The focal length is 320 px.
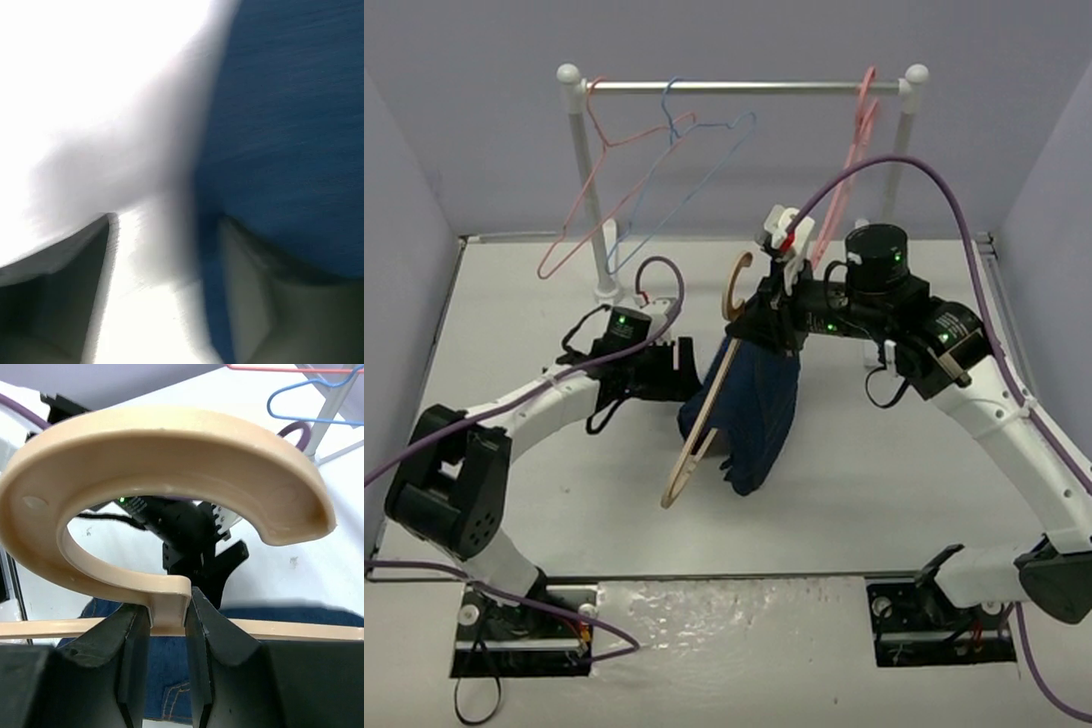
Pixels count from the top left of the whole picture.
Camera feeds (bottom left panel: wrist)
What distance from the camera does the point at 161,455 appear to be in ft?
0.212

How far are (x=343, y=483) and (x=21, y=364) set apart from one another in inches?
25.06

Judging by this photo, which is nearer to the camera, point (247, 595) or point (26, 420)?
point (26, 420)

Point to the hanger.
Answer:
(154, 441)

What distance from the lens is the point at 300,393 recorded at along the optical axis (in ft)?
2.312

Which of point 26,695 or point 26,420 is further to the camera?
point 26,420

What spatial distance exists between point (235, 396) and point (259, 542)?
1.162 feet

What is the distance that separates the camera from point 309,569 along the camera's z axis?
1.753 feet

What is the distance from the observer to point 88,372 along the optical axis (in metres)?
0.651

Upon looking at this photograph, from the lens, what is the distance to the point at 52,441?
6.0 cm

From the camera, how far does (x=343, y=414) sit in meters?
0.682

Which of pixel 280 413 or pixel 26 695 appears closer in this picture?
pixel 26 695

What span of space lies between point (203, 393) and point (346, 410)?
0.303 meters

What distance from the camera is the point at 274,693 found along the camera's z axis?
31 millimetres

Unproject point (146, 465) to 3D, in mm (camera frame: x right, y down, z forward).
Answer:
(-7, -17, 67)

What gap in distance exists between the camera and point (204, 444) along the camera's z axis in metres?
0.062

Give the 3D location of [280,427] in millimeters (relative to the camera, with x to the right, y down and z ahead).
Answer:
(200, -243, 665)

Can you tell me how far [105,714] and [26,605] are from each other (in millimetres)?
524
